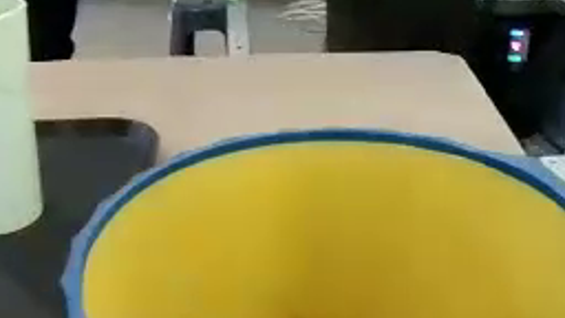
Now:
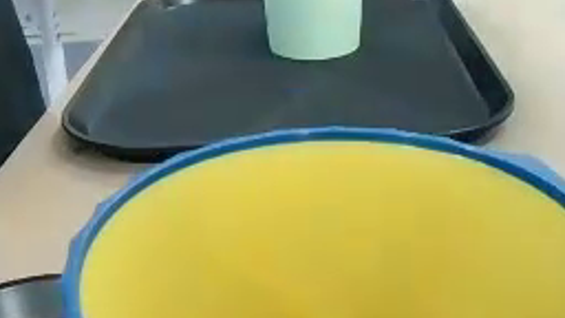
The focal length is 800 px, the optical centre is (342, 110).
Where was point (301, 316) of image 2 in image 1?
out of view
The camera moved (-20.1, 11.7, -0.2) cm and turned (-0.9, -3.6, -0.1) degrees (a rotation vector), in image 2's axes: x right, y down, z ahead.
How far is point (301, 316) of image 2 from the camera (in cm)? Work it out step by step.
Same point in image 1: out of view, so can't triangulate
Depth by eye ≈ 14.3 cm
